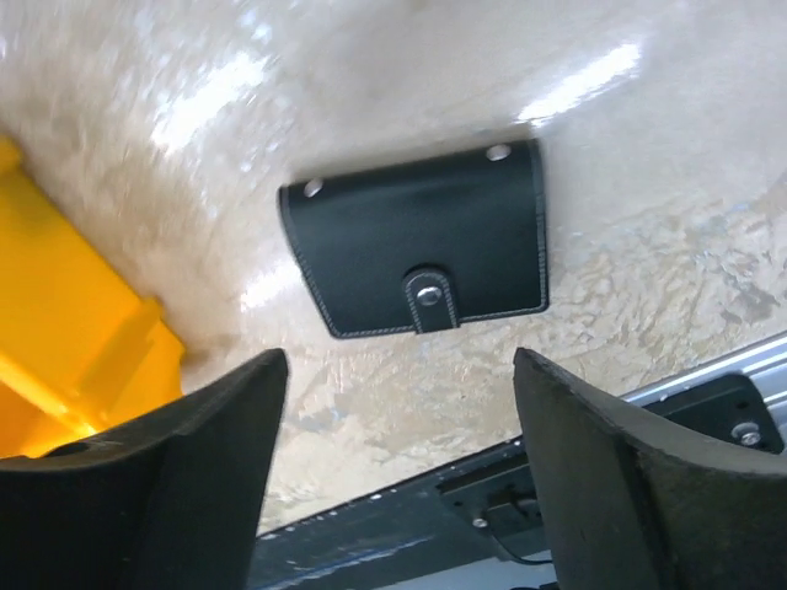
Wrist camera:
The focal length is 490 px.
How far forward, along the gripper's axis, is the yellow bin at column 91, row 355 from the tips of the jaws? about 3.0 cm
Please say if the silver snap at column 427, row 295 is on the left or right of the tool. right
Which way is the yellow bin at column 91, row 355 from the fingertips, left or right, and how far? left 13.0 cm
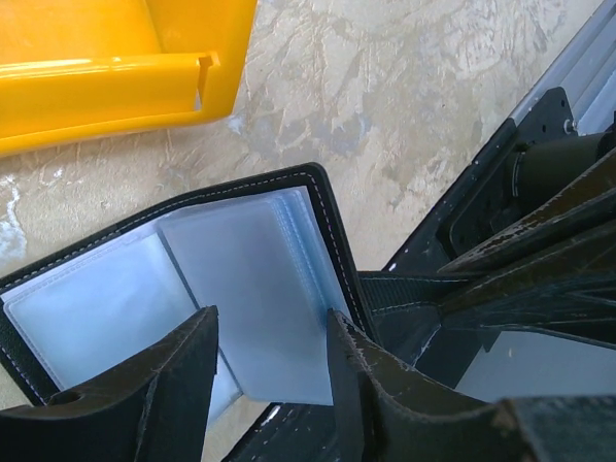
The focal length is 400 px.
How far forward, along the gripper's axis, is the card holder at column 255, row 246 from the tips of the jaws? about 1.8 cm
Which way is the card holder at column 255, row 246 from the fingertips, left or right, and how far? left 0.5 cm
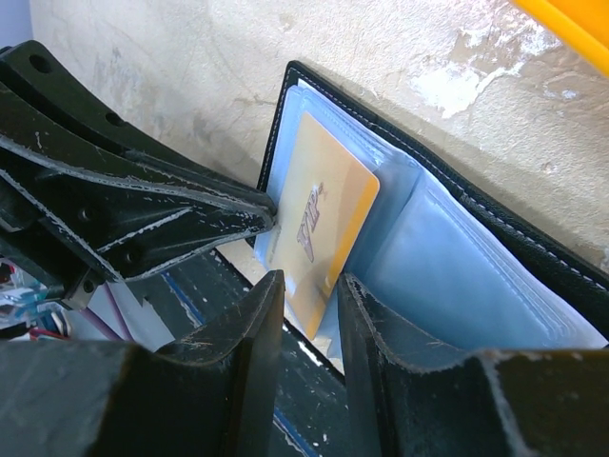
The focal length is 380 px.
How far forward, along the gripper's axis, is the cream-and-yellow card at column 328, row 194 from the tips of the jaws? about 2.6 cm
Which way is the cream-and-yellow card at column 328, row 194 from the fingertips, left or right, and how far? right 0.8 cm
